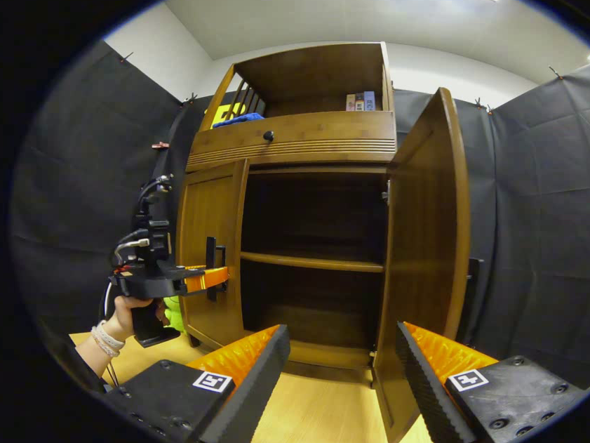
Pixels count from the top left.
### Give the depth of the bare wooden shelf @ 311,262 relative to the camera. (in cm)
Depth: 48.9cm.

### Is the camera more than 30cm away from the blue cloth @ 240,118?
Yes

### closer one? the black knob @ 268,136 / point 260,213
Pretty sure it's the black knob @ 268,136.

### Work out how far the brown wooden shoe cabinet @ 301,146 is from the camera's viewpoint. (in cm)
Looks like 48.9cm.

